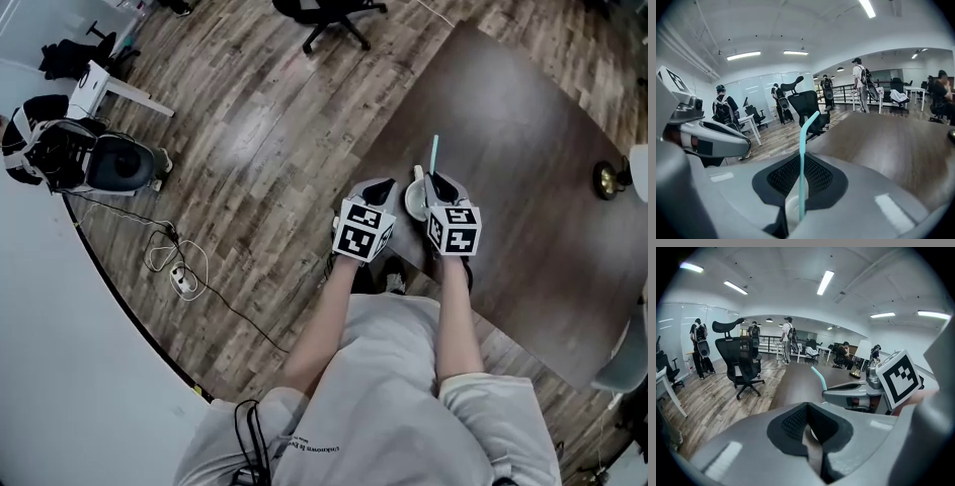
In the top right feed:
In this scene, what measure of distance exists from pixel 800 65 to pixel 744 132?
4.496 m

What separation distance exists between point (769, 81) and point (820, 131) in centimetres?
339.5

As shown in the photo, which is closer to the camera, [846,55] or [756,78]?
[846,55]

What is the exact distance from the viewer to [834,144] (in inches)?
11.07

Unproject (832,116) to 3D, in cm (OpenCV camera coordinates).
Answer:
(87.3, -7.8, 239.2)

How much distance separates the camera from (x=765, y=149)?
1.448 m

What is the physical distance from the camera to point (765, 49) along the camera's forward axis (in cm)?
235.6

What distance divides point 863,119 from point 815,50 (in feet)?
15.958

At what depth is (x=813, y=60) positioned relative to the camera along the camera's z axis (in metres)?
3.833

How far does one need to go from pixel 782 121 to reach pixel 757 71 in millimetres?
2682

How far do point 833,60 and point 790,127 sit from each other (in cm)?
356.3

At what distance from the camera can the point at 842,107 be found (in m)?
3.083

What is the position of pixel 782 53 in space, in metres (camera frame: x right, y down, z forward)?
(-1.173, -3.405, 3.033)

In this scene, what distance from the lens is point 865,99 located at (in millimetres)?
1685

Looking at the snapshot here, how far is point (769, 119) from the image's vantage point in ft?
11.428

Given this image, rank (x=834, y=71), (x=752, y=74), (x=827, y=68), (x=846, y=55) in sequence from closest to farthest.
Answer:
(x=846, y=55)
(x=752, y=74)
(x=827, y=68)
(x=834, y=71)

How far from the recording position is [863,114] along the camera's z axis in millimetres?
457

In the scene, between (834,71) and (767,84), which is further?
(834,71)

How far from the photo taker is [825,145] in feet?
0.956

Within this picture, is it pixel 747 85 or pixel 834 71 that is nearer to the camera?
pixel 747 85

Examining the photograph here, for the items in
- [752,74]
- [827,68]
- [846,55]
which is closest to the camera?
[846,55]

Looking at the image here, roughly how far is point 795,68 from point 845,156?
4.688 metres

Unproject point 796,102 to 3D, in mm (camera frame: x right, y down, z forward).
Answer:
(-137, -252, 1095)
